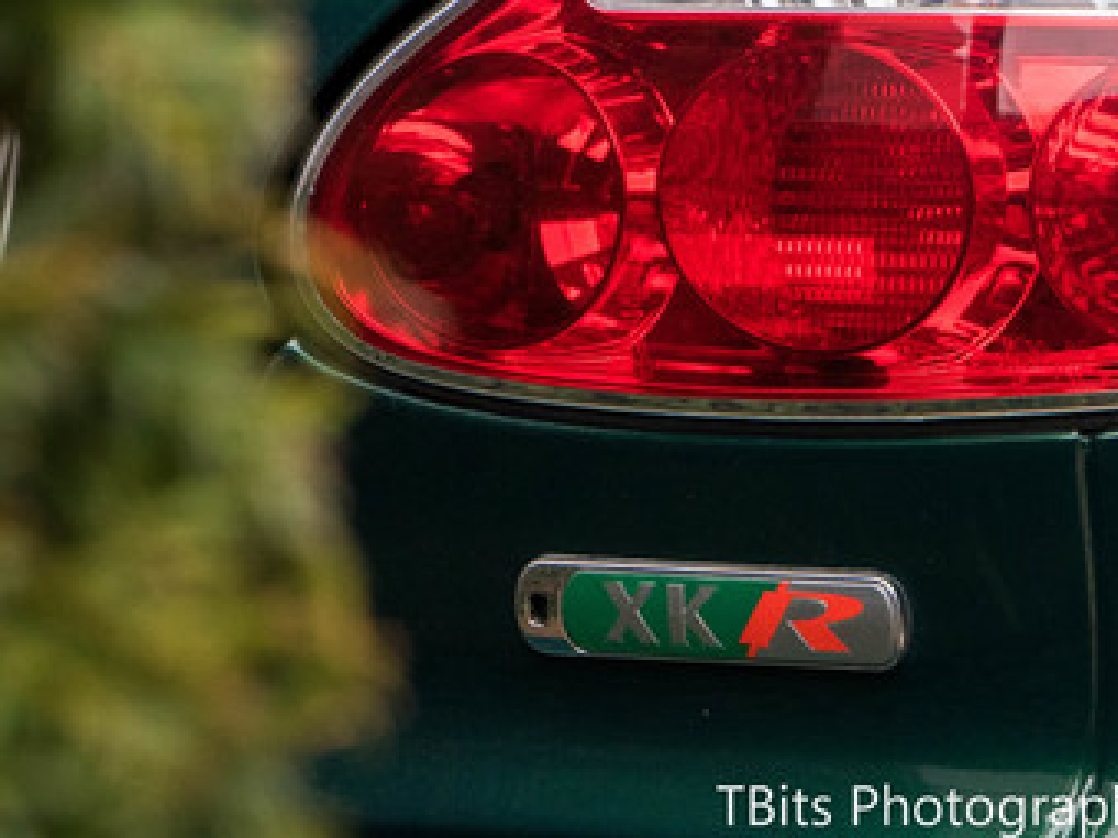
(1) Tell me the distance between the camera and the surface at [601, 546].
A) 27in
B) 44in
Solution: B) 44in
(2) Tell me the distance between the camera and the circular light element located at [816, 196].
A) 29in
B) 43in
Solution: B) 43in
(3) Tell me the distance between the camera and the red tail light lens located at [1000, 110].
A) 22in
B) 43in
C) 83in
Solution: B) 43in
(4) Tell me the distance between the camera and the surface at [964, 173].
A) 166in
B) 43in
C) 68in
D) 106in
Solution: B) 43in
(5) Tell me the distance between the camera and the surface at [789, 212].
A) 21in
B) 43in
C) 10in
Solution: B) 43in
(6) Tell me the distance between the camera and the surface at [1073, 245].
A) 65in
B) 43in
Solution: B) 43in
(7) How far is it from the red tail light lens located at [1000, 110] over to the circular light element located at [816, 196]? A rough figure will do.
Solution: 2in
